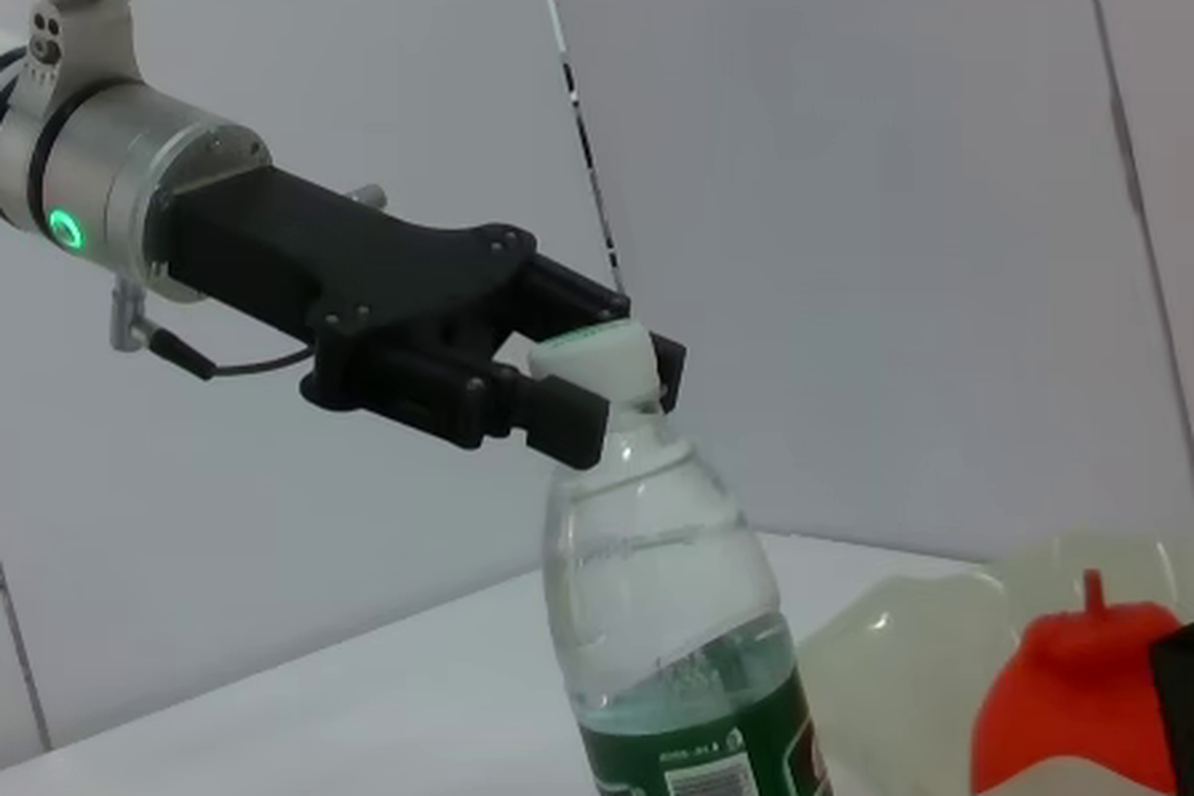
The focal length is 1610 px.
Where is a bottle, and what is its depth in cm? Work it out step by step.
Position in the image: (671, 634)
Endpoints: (564, 680), (780, 619)
Size in the image = sqrt((780 - 564)**2 + (680 - 619)**2) = 224 px
Real size ~ 5.9 cm
Depth = focal length * real size / size in the image = 1610 * 5.9 / 224 = 42.4 cm
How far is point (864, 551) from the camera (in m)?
0.853
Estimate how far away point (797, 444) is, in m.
0.889
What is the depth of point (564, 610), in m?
0.426
